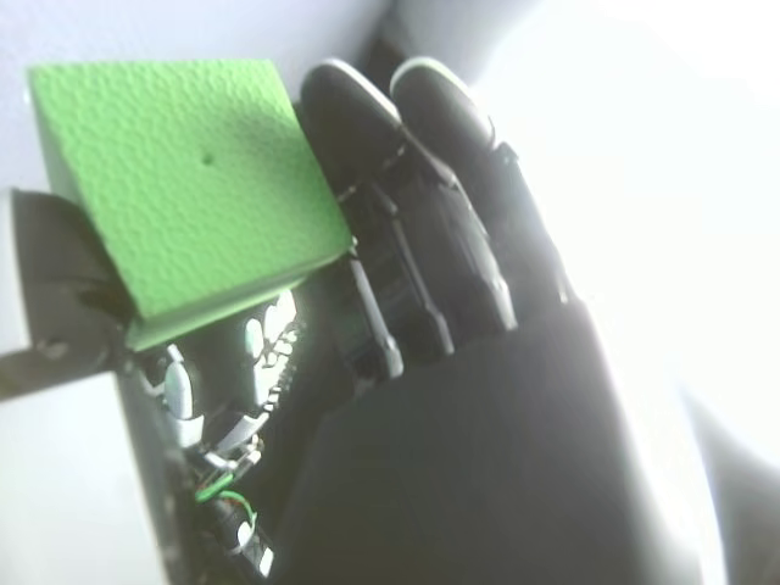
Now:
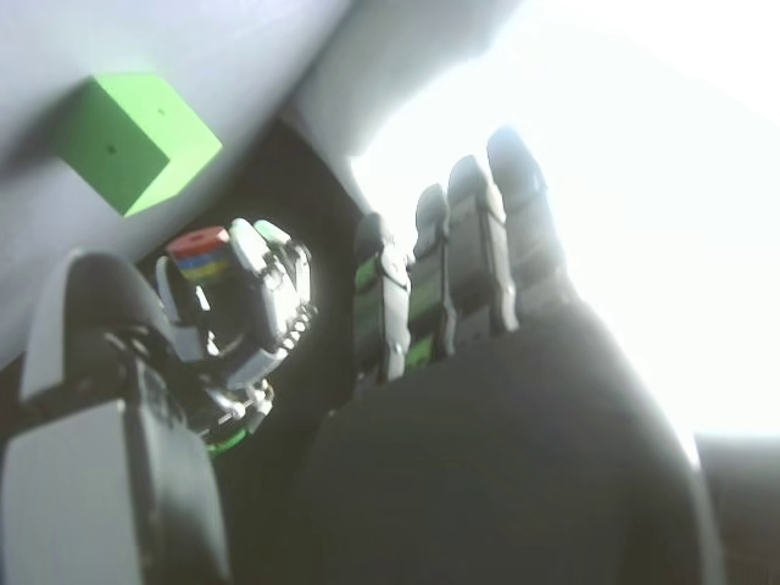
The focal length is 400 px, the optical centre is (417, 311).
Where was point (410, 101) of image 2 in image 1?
out of view
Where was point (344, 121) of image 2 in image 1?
[470, 32]
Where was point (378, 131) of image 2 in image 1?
[521, 43]
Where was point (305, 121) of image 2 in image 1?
[414, 38]
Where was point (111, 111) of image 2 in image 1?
out of view
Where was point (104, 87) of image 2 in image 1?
out of view
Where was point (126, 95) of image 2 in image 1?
out of view
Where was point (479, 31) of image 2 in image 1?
out of view
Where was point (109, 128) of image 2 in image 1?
out of view
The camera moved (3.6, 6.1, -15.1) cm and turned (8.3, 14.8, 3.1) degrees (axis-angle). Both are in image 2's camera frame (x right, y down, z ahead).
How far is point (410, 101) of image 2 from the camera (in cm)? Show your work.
In image 1: out of view, so can't triangulate
Depth by eye ~ 50.2 cm
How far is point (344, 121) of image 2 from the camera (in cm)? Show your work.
In image 1: (470, 32)
Lens distortion: small
With the camera's turn undone = (470, 32) rotated by (-8.3, -14.8, -3.1) degrees = (353, 110)
Disparity in y = 110 - 121 = -11 px
Pixels from centre = 110 - 311 = -201 px
Depth = (focal length * move down - pixels from centre * move ahead) / disparity = (400 * 6.1 - (-201) * (-15.1)) / (-11) = (2440 - 3035.1) / (-11) = -595.1 / (-11) = 54.1 cm
